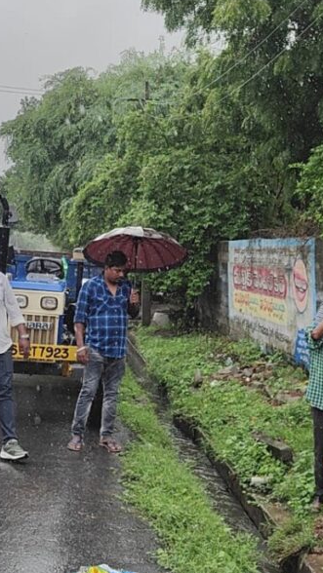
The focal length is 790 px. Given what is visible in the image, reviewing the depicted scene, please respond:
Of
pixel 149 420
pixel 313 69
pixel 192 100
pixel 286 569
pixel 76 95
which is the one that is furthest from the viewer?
pixel 76 95

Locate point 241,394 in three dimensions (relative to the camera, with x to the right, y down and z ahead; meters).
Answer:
(1.08, 1.45, 10.63)

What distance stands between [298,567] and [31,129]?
86.4ft

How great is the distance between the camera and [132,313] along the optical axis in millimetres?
7948

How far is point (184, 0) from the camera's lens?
1521cm

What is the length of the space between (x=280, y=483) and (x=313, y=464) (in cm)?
38

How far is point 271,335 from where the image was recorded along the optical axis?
40.8ft

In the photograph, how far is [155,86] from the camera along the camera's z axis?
27842 millimetres

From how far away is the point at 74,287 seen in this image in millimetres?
11924

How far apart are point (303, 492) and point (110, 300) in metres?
2.57

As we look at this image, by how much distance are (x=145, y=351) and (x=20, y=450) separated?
9.26 meters

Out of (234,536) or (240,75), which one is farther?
(240,75)

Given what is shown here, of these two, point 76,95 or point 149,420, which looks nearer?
point 149,420

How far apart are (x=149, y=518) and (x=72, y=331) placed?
5049mm

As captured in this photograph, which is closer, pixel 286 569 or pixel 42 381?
pixel 286 569

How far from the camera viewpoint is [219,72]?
45.2 feet

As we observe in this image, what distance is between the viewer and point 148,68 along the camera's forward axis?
28769mm

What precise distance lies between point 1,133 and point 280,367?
23090mm

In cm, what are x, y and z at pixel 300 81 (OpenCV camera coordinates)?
(224, -332, 1281)

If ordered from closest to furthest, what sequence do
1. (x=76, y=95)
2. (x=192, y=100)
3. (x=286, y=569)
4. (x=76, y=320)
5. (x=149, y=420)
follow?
(x=286, y=569) < (x=76, y=320) < (x=149, y=420) < (x=192, y=100) < (x=76, y=95)

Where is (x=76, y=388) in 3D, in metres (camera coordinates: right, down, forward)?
(-1.31, 1.57, 12.19)

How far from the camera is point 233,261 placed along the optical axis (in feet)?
50.5

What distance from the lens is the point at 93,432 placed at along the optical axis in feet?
29.0
